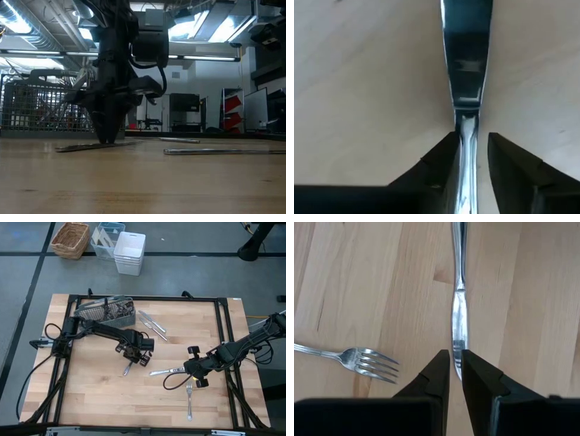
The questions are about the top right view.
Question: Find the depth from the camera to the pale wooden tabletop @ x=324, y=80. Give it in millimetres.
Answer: 97

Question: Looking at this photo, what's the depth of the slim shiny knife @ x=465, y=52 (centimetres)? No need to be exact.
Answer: 9

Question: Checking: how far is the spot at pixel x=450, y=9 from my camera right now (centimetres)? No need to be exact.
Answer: 8

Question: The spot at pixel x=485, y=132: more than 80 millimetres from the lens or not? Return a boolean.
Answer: true

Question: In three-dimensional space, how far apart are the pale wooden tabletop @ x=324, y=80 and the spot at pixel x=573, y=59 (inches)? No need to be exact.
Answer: 4

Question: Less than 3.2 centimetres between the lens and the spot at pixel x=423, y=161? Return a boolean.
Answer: false

